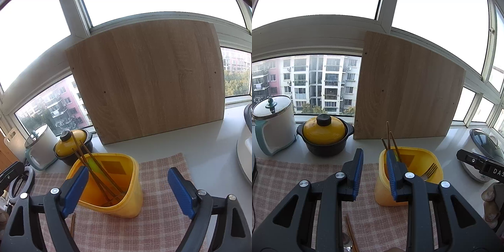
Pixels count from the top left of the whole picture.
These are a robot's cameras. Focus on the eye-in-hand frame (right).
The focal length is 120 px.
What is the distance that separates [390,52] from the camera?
0.35m

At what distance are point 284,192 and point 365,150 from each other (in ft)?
1.06

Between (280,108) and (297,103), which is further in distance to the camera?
(297,103)

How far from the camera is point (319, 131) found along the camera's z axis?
329 millimetres

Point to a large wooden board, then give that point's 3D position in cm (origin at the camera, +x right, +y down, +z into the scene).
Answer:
(404, 92), at (10.2, -12.6, 43.9)

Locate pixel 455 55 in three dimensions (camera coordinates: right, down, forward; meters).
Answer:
(0.461, -0.413, 0.505)

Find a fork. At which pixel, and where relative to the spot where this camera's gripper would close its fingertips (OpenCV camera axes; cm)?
(428, 171), offset (13.4, 8.6, 13.8)

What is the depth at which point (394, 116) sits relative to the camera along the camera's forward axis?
1.574ft

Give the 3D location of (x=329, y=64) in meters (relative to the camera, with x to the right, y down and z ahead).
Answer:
(-0.195, -0.249, 0.412)

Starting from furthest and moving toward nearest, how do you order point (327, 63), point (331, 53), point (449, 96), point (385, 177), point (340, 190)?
point (449, 96)
point (327, 63)
point (331, 53)
point (385, 177)
point (340, 190)

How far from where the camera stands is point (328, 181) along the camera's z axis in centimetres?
7.1

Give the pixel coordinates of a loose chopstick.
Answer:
(351, 234)

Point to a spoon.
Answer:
(347, 244)

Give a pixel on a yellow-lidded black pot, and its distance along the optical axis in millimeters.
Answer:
(324, 135), 330 millimeters

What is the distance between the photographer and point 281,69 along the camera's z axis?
344mm

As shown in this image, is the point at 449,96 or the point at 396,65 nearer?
the point at 396,65

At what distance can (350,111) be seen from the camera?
0.56 m

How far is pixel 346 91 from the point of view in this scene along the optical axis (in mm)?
503

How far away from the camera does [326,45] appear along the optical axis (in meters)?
0.30

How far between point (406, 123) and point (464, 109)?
2.186 ft

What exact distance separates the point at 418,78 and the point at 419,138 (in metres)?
0.29

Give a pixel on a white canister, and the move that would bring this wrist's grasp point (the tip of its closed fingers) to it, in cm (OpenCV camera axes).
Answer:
(274, 126), offset (-31.4, -2.8, 13.4)

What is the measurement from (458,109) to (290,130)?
3.457 feet
